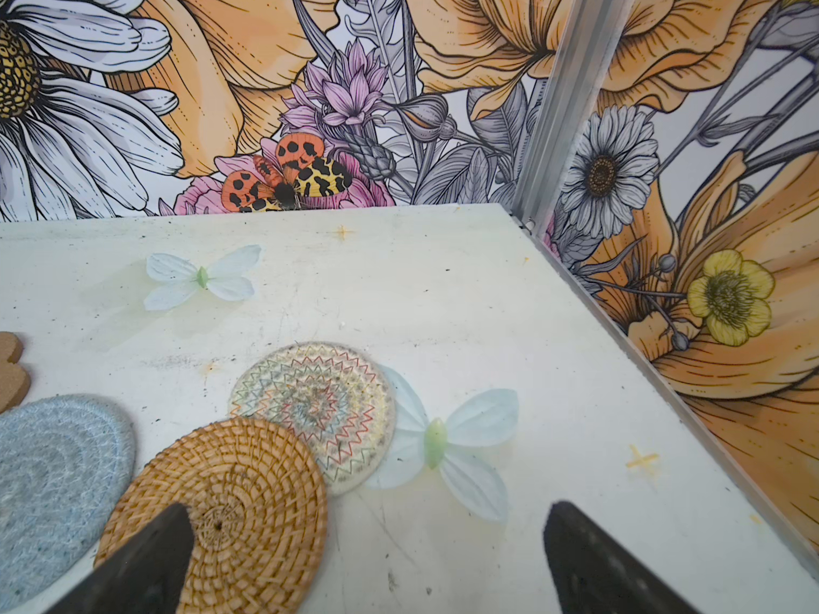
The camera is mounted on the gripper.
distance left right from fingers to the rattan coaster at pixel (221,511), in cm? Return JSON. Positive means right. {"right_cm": -7.2}
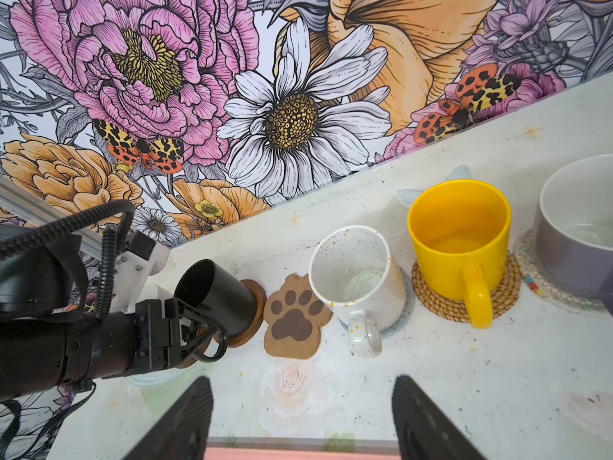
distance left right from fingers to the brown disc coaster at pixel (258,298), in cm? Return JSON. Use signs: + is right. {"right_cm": -6.7}
